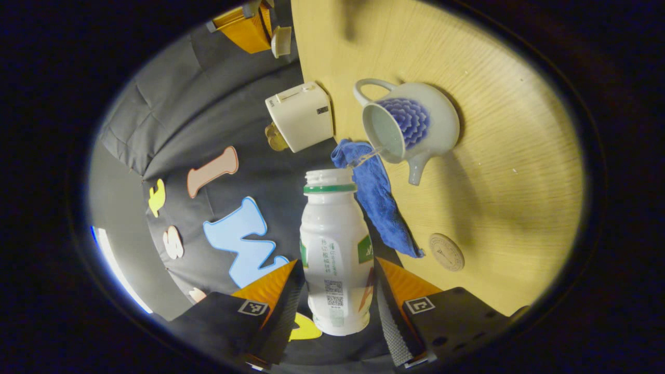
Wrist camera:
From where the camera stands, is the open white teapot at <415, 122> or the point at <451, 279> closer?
The open white teapot at <415, 122>

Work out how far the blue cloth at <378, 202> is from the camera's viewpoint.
Roughly 36.3 cm

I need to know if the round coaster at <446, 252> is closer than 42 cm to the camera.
Yes

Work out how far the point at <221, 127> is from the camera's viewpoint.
Roughly 59.0 cm

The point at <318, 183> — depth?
Roughly 10.3 cm

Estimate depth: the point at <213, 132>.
Roughly 59.1 cm

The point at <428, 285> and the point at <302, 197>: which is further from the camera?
The point at <302, 197>

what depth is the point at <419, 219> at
Roughly 27.3 cm

